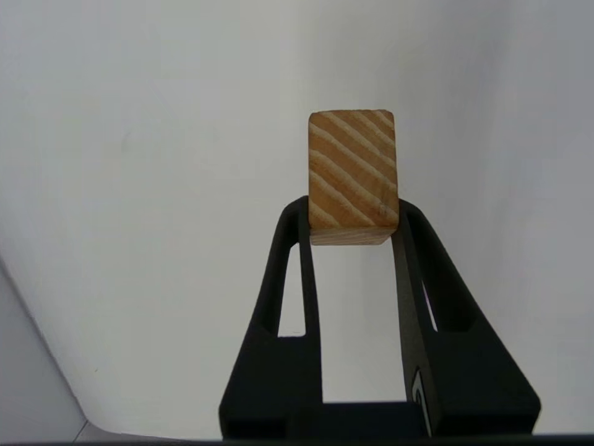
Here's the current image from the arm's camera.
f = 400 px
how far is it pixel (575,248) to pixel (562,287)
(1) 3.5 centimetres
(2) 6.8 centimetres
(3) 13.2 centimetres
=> (1) 3.5 centimetres
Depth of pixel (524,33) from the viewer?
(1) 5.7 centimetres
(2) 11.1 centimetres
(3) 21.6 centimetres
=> (3) 21.6 centimetres
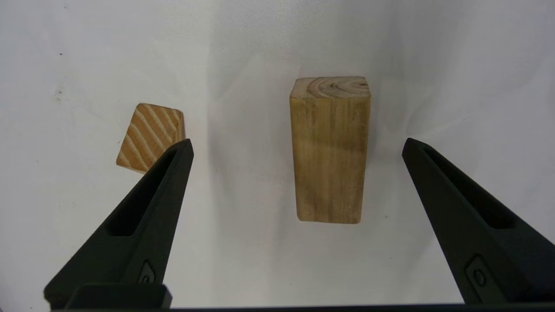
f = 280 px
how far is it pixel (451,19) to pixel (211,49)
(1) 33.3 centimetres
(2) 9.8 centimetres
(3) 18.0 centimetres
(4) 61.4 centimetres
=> (2) 9.8 centimetres
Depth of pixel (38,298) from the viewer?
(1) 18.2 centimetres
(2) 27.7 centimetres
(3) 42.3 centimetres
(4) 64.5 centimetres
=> (2) 27.7 centimetres
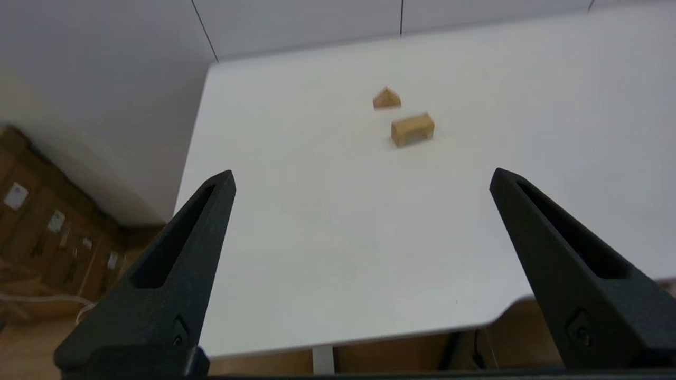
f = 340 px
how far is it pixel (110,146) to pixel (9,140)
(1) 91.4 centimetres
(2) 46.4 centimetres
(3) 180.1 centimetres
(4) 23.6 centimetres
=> (4) 23.6 centimetres
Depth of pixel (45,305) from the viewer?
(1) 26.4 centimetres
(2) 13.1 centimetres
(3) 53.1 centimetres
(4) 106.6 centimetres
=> (4) 106.6 centimetres
